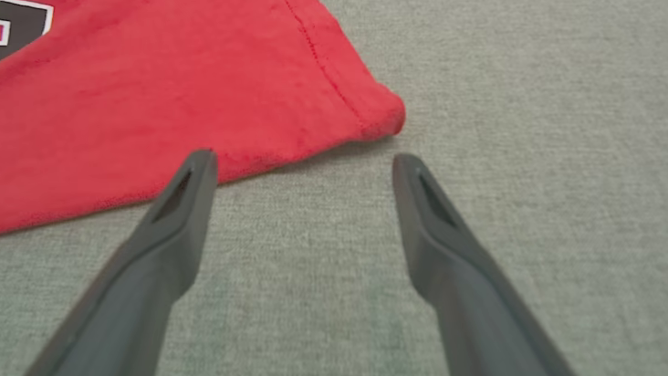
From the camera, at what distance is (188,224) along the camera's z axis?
0.271 ft

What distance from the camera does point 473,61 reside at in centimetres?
19.2

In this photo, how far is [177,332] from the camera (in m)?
0.126

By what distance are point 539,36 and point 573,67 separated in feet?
0.081

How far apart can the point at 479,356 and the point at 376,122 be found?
0.322 ft

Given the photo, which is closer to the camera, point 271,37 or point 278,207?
point 278,207

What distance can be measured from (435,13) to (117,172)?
0.535ft

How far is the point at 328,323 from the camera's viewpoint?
0.128 m

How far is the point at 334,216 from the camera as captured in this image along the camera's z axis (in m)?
0.147

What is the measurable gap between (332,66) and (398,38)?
4.1 centimetres

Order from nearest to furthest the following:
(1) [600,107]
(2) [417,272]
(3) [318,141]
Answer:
(2) [417,272] → (3) [318,141] → (1) [600,107]

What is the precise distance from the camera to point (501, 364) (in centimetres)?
6.5

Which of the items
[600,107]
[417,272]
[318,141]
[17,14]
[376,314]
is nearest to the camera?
[417,272]

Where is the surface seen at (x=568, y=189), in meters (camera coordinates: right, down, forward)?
(0.078, 0.000, 0.152)

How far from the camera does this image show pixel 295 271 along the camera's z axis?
13.6 centimetres

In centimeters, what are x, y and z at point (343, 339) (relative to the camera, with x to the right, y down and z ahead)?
(0.2, 4.1, 12.6)

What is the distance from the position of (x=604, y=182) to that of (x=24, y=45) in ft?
0.842

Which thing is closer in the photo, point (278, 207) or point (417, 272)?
point (417, 272)

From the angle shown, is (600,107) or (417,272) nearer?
(417,272)

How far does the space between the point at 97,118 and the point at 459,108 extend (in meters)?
0.142

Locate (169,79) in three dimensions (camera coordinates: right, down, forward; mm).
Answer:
(-70, -46, 180)

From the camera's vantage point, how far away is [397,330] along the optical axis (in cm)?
12.7

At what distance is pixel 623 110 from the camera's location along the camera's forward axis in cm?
17.3
